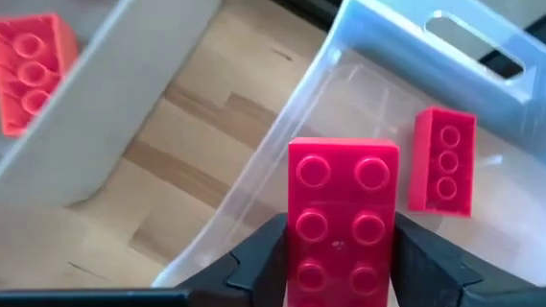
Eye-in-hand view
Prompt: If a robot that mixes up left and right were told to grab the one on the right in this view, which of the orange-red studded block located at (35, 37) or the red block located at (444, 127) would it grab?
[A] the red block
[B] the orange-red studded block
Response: B

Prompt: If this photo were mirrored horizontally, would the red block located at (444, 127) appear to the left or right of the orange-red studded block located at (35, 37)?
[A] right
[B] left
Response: B

